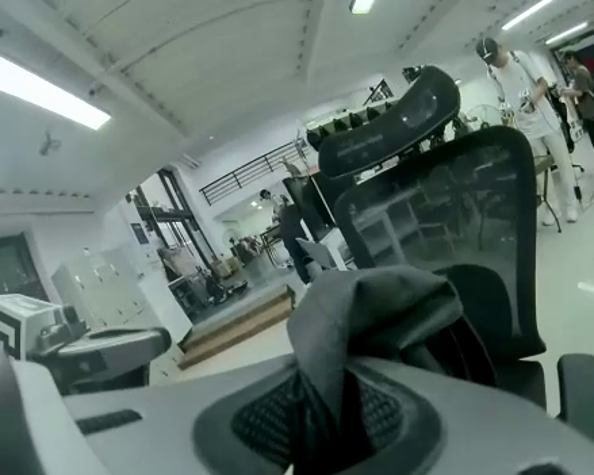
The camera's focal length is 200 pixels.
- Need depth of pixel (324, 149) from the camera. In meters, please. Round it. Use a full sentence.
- The distance between the lens and pixel (324, 149) is 0.50 m.
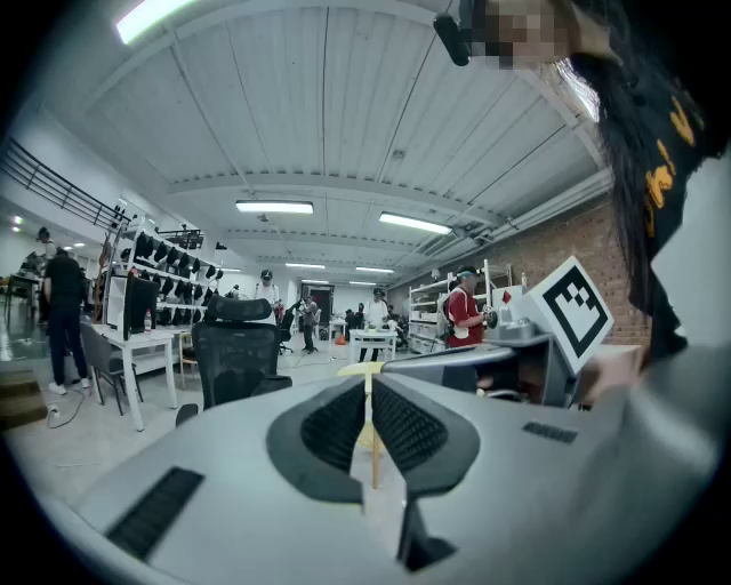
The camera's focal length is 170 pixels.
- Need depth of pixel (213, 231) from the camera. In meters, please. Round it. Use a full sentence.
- The distance between the lens and pixel (213, 231) is 2.97 m.
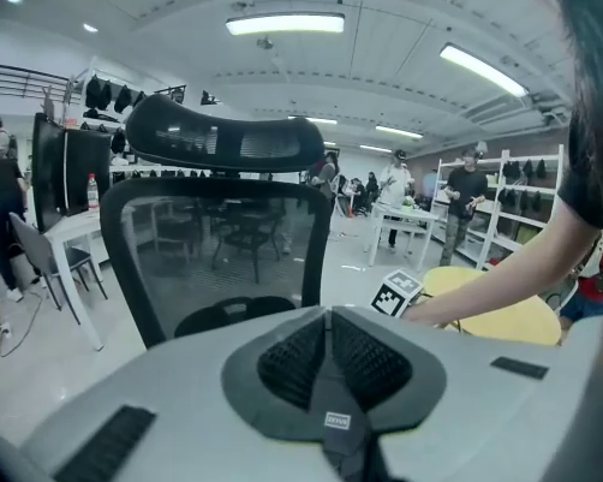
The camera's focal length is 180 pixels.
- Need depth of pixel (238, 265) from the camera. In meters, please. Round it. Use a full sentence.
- The distance between the lens and pixel (238, 265) is 0.41 m.
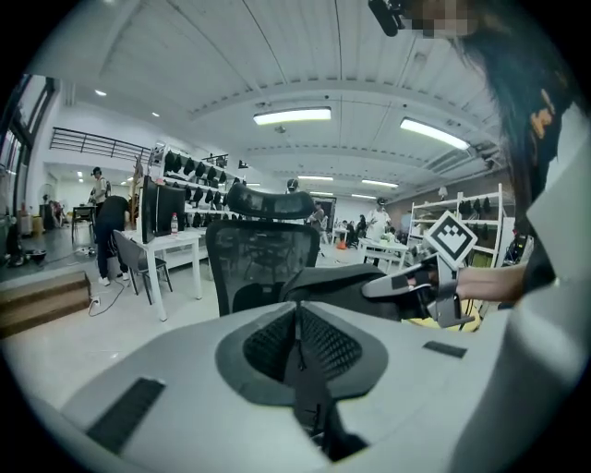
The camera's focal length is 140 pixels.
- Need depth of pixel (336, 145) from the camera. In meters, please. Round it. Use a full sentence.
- The distance between the lens and pixel (336, 145) is 2.88 m.
